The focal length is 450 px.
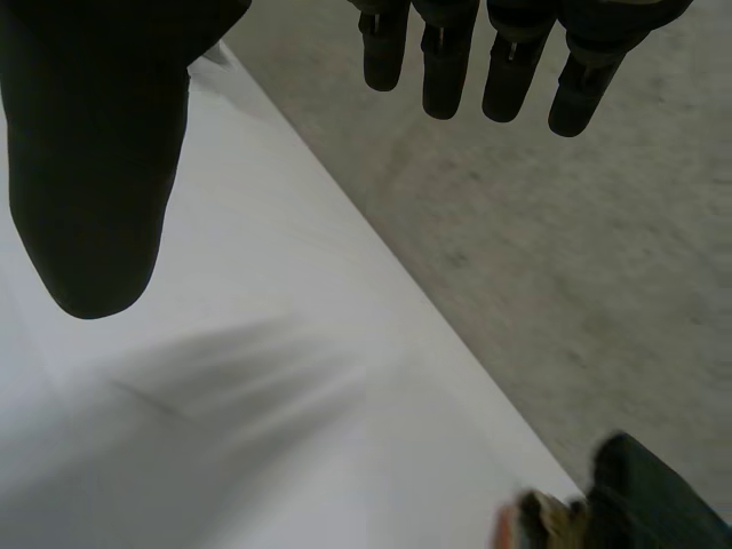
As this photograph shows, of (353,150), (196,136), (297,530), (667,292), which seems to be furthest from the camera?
(353,150)

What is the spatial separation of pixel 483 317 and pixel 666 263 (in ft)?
0.778

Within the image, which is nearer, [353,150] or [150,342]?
[150,342]

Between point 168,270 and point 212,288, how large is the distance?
3.2cm

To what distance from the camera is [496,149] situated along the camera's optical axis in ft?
2.077

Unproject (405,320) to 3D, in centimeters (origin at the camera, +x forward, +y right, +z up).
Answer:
(54.1, 5.2, -6.0)

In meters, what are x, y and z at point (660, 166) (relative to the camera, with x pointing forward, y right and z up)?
(0.551, 0.368, 0.129)

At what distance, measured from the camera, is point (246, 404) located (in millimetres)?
263

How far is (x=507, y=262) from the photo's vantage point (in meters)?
0.634

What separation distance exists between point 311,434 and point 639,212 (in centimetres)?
50.4

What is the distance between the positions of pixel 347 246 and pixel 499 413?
0.937 ft

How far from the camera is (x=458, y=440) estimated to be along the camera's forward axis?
1.400 ft

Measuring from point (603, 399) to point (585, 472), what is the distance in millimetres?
105

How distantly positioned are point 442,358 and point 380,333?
0.122 meters

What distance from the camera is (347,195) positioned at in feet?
2.408

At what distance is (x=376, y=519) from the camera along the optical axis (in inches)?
10.85

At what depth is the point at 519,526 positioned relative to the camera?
0.349 m

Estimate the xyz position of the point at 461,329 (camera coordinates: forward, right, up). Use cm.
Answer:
(66.5, 14.6, -8.7)

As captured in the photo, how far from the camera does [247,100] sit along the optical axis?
26.71 inches

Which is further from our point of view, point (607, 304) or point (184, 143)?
point (607, 304)

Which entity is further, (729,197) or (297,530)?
(729,197)

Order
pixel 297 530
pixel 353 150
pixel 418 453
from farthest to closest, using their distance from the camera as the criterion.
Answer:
pixel 353 150
pixel 418 453
pixel 297 530

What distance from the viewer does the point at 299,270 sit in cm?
42.3
